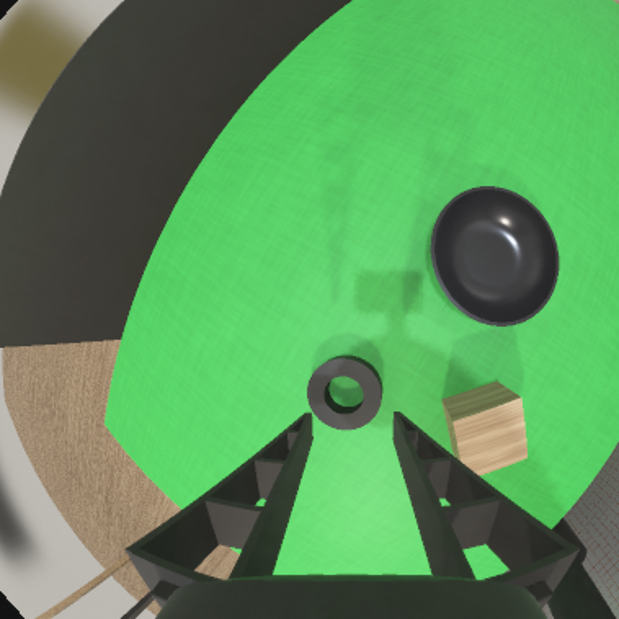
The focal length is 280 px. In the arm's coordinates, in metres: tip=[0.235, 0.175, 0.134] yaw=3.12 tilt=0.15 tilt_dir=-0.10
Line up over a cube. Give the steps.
Cube: pixel (487, 427)
Spot straight below the gripper: (364, 397)
Offset right in the image ≈ 0.090 m
Offset up in the image ≈ -0.013 m
Image right, in the arm's axes = (cos(yaw), sin(yaw)) = (cos(3.12), sin(3.12)) = (-1.000, 0.022)
Image up, in the arm's axes = (-sin(yaw), cos(yaw)) = (-0.022, -1.000)
Move = offset right × image right + offset up × image up = 0.090 × (-1.000, 0.022) + (-0.013) × (-0.022, -1.000) = (-0.090, 0.015) m
Goal = tip + move = (0.235, 0.175) + (-0.090, 0.015) = (0.145, 0.190) m
Length of the move = √((-0.090)² + 0.015²) = 0.091 m
Lined up before moving (within 0.02 m)? 0.091 ≥ 0.02, so no
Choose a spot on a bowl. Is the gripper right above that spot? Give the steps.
Bowl: pixel (495, 255)
Spot straight below the gripper: (364, 397)
Offset right in the image ≈ 0.112 m
Offset up in the image ≈ 0.113 m
Image right, in the arm's axes = (cos(yaw), sin(yaw)) = (cos(3.12), sin(3.12)) = (-1.000, 0.022)
Image up, in the arm's axes = (-sin(yaw), cos(yaw)) = (-0.022, -1.000)
Move = offset right × image right + offset up × image up = 0.112 × (-1.000, 0.022) + 0.113 × (-0.022, -1.000) = (-0.114, -0.111) m
Goal = tip + move = (0.235, 0.175) + (-0.114, -0.111) = (0.121, 0.064) m
Length of the move = √((-0.114)² + (-0.111)²) = 0.159 m
Lined up (within 0.02 m)? 0.159 ≥ 0.02, so no
